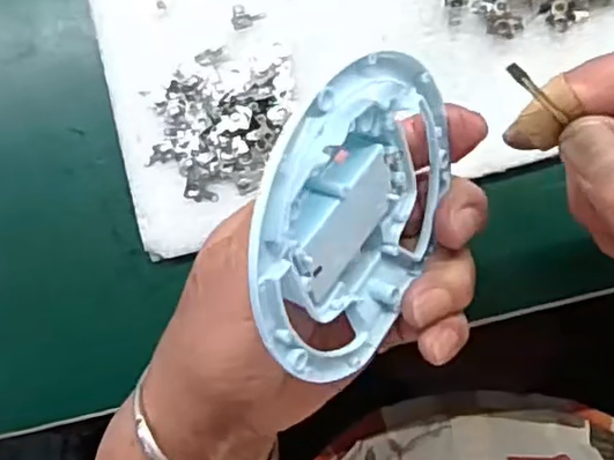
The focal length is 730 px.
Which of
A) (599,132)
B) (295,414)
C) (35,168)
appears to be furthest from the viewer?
(35,168)

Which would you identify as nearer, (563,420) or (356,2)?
(356,2)

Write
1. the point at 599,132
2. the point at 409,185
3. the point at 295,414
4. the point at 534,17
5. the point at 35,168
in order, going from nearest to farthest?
1. the point at 599,132
2. the point at 409,185
3. the point at 295,414
4. the point at 534,17
5. the point at 35,168

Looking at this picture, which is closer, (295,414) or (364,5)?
(295,414)

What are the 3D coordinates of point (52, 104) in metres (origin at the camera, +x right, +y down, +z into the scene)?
(-0.124, -0.061, 0.352)

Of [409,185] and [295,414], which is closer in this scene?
[409,185]

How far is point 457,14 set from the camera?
0.323 m

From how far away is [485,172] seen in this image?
324mm

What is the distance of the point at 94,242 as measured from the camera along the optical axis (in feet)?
1.121

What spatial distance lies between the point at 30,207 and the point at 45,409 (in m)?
0.097

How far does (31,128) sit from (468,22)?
0.694ft

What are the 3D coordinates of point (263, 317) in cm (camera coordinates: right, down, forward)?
(-1.2, 2.4, 20.4)

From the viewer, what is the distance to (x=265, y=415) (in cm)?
27.6

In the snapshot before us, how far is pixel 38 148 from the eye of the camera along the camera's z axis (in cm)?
35.2

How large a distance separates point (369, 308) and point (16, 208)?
191 millimetres

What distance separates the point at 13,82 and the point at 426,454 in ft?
0.972

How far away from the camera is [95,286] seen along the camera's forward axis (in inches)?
13.37

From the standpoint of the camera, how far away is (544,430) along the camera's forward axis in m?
0.428

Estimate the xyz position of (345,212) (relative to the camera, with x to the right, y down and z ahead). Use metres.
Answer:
(0.012, -0.006, 0.234)

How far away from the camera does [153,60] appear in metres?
0.335

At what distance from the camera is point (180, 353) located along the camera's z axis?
0.257 m
